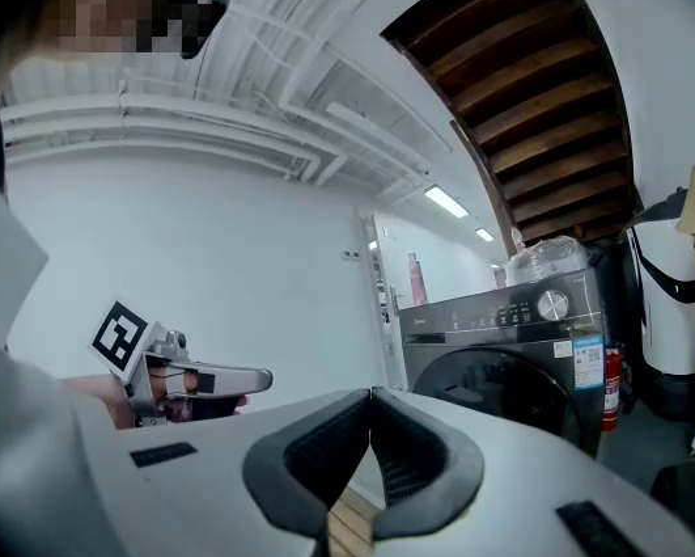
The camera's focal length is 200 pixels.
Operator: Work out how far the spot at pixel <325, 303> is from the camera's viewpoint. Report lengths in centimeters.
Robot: 168.1 centimeters.
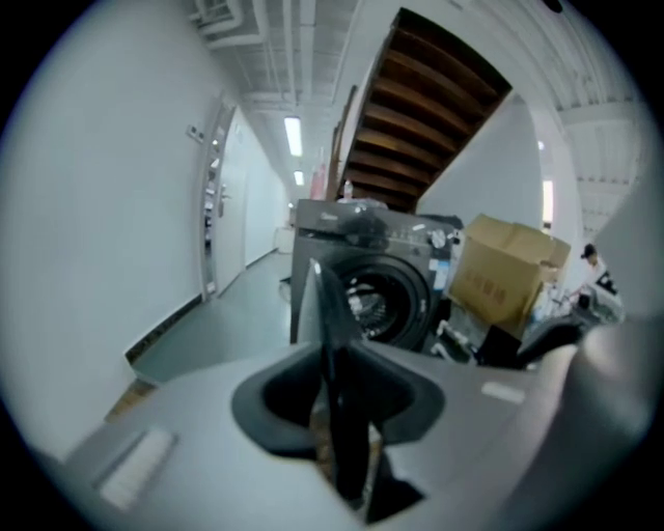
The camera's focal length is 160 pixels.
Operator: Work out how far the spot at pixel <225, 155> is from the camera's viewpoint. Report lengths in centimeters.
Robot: 113.6 centimeters.
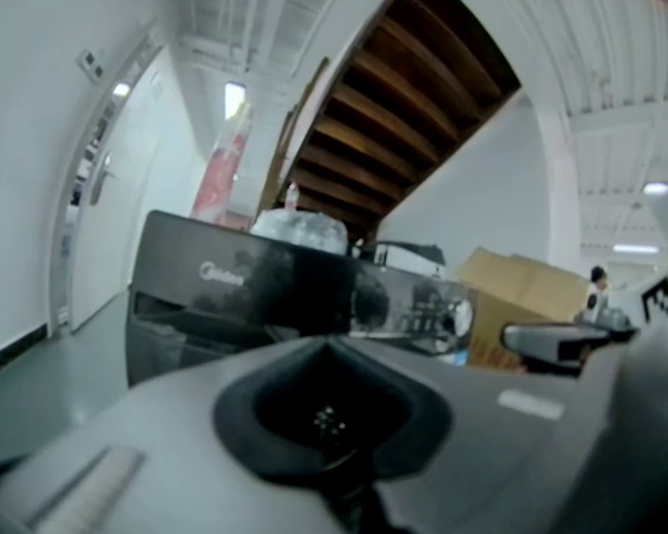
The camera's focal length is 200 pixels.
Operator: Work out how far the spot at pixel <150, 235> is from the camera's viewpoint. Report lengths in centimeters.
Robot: 16.1 centimeters.
